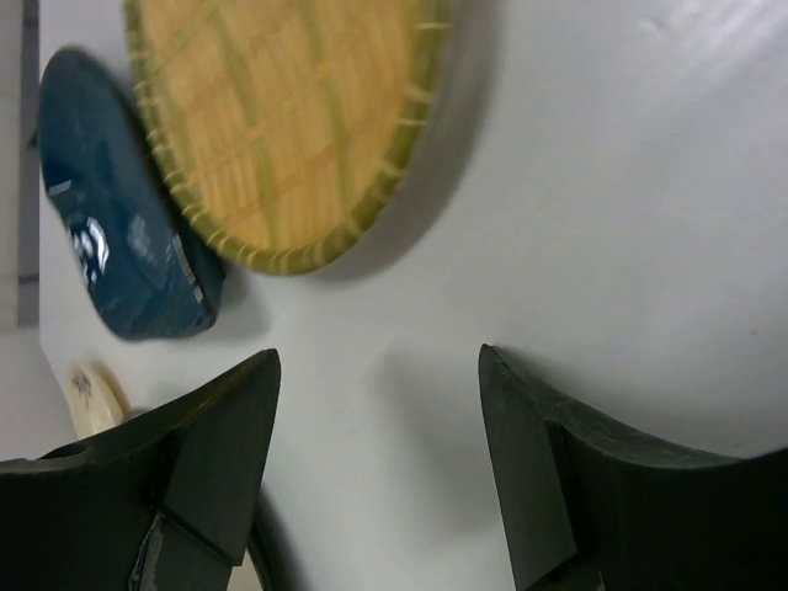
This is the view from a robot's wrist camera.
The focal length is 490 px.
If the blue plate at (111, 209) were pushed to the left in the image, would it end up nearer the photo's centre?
no

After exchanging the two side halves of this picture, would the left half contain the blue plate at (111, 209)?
no

